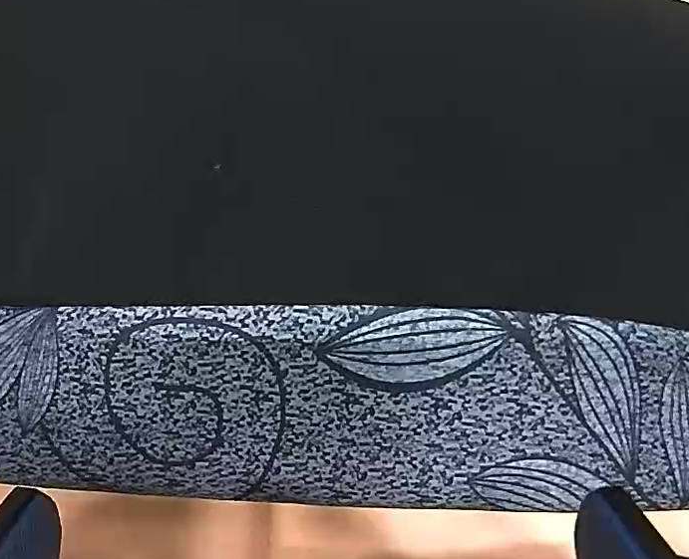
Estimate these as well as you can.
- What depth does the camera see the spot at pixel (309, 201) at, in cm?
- approx. 16.9 centimeters
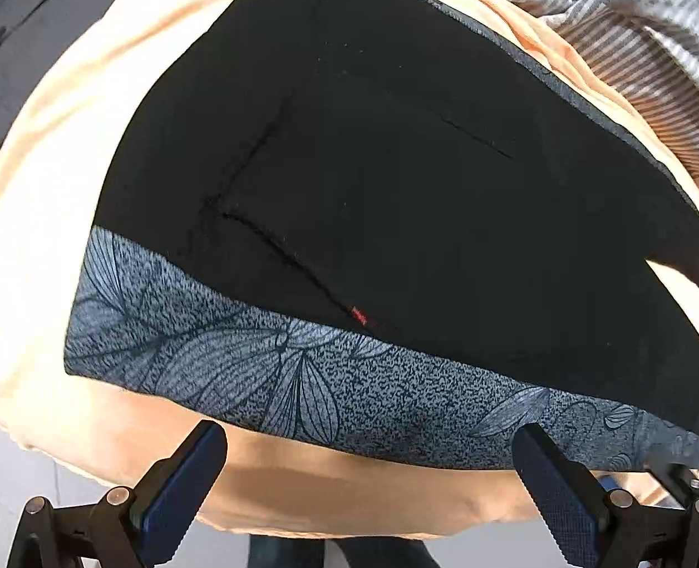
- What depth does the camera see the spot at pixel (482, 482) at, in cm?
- approx. 16.7 centimeters
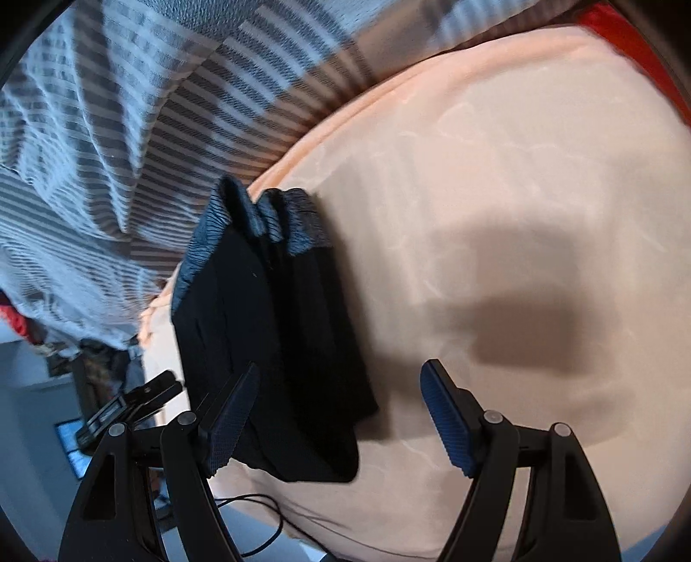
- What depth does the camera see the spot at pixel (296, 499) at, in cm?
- approx. 23.1 centimeters
